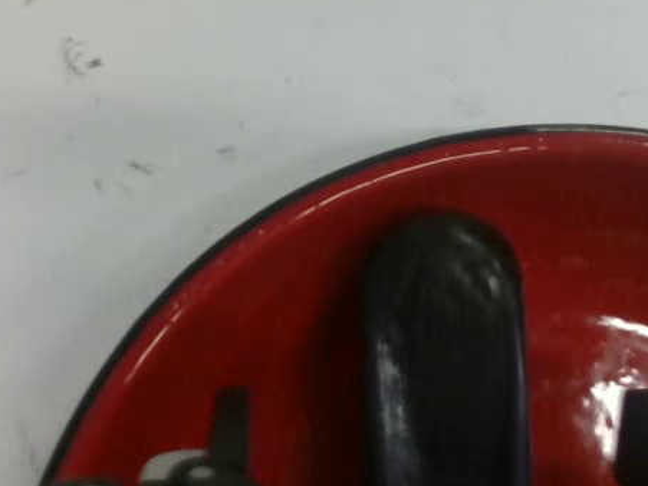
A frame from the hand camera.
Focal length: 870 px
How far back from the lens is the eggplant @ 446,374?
~195 millimetres.
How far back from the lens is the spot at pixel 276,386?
~224 millimetres.
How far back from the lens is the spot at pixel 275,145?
~258 millimetres.
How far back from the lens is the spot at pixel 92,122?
~263 millimetres.
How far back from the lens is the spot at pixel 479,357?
~196 millimetres.
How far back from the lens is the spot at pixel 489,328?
~199 millimetres.
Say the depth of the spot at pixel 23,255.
~247 millimetres.
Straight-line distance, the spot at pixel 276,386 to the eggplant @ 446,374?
~50 millimetres.
